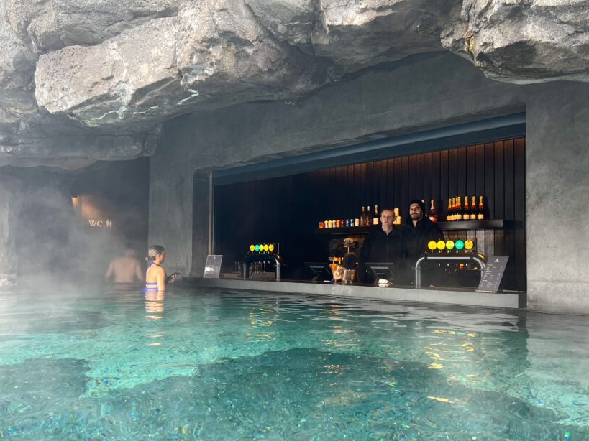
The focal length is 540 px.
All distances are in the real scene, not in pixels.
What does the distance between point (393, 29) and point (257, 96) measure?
208cm

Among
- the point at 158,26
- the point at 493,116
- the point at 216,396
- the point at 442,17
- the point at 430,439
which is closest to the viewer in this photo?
the point at 430,439

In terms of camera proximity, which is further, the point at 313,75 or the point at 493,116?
the point at 493,116

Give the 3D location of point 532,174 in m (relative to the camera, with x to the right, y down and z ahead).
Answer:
(2.48, -0.48, 5.66)

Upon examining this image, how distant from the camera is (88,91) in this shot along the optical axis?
18.8 feet

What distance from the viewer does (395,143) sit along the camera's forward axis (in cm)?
743

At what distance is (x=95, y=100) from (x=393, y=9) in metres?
3.40

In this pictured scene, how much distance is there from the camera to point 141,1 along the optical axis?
16.8 feet

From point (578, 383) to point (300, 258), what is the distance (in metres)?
8.45

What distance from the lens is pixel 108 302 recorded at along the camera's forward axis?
22.3ft

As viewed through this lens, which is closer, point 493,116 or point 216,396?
point 216,396

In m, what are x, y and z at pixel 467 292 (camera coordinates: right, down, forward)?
(1.96, 0.82, 6.11)

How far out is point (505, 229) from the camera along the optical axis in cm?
734

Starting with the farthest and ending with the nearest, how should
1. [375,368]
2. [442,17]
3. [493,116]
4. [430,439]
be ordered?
[493,116] → [442,17] → [375,368] → [430,439]

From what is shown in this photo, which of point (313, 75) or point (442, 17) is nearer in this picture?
point (442, 17)

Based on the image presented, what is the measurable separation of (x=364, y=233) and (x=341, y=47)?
5.04 m

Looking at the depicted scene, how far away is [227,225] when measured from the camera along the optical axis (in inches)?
432

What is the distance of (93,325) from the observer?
4585 mm

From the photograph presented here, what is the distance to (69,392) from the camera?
237cm

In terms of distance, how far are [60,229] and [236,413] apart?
1012cm

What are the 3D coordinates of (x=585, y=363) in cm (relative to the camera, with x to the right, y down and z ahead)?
(161, 79, 297)

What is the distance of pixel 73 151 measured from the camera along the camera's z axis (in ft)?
27.2

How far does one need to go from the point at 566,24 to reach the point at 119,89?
4160 mm
